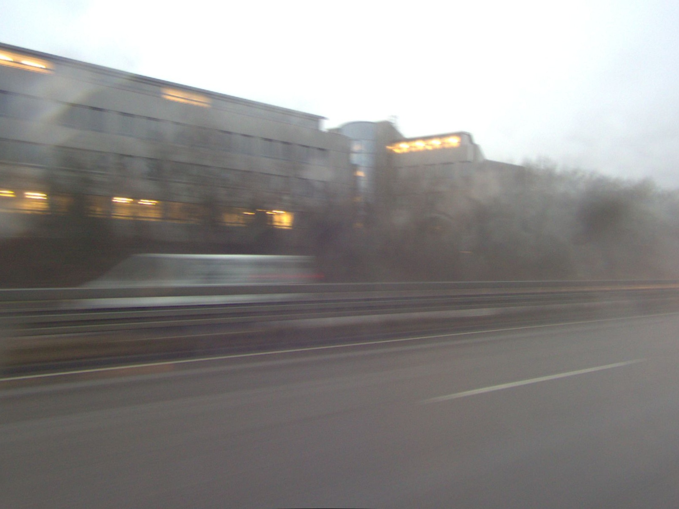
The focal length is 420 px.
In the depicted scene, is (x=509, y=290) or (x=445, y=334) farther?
(x=509, y=290)

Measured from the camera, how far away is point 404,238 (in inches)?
1507

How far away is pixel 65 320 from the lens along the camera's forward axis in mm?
6913

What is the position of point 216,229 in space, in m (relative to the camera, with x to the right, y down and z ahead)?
(-8.25, -1.62, 27.88)

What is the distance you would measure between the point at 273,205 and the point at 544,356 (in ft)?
81.1

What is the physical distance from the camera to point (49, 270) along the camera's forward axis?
22184mm

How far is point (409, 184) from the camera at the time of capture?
37.8 m

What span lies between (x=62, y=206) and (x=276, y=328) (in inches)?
778

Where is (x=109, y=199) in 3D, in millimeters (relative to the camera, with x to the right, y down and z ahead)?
(-13851, -3202, 24819)

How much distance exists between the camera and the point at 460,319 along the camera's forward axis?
11614mm

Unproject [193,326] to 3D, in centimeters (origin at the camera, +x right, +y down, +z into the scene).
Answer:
(-283, 133, 799)

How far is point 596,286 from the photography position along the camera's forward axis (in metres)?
15.6

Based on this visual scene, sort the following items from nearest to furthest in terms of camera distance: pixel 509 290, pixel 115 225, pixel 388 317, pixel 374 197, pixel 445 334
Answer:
pixel 445 334 → pixel 388 317 → pixel 509 290 → pixel 115 225 → pixel 374 197

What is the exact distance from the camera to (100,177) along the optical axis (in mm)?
24882

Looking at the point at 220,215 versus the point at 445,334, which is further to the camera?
the point at 220,215

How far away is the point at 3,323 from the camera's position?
254 inches

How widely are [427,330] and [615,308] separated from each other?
8900mm

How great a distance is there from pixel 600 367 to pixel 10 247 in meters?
25.6

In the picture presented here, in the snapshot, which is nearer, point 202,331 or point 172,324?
point 172,324

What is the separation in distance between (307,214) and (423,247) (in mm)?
12848

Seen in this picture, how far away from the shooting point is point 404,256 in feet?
130

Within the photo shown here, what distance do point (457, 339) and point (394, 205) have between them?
86.8ft

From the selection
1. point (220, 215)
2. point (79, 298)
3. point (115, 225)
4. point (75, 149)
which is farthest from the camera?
point (220, 215)
